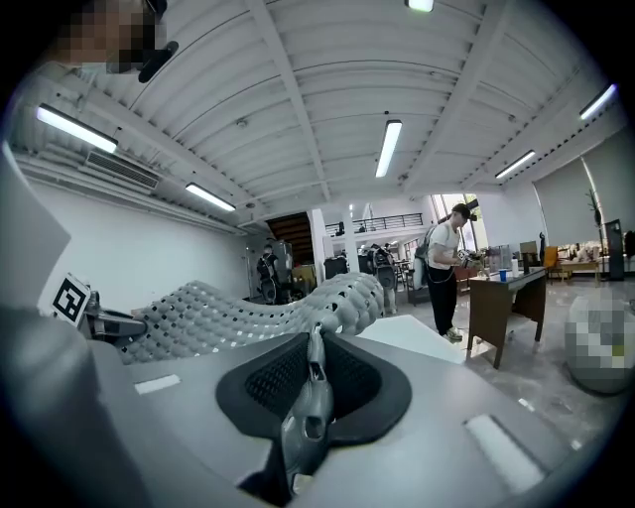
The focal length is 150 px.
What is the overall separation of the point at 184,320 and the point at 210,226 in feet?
13.240

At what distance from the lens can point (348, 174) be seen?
2708 millimetres

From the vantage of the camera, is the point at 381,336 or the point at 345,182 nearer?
the point at 381,336

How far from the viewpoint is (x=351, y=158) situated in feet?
7.370

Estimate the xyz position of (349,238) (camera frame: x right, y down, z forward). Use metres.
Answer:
(0.708, -0.373, 3.286)

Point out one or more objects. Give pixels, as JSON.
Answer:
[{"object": "mat", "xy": [238, 308]}]

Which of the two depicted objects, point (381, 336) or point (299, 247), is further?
point (299, 247)

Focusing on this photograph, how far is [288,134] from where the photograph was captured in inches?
64.54

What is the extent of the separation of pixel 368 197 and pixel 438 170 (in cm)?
168.5

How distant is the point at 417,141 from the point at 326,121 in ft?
4.847

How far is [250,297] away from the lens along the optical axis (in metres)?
4.638

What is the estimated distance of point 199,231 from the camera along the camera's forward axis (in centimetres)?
310.7

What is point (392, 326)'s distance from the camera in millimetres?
926

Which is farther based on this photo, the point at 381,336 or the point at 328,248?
the point at 328,248

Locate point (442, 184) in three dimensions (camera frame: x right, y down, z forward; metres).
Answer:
(3.081, -1.775, 2.904)

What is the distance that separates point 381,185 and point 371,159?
1037mm

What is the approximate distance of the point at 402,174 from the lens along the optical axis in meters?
2.644

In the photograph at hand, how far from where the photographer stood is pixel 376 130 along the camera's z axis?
1.645 metres
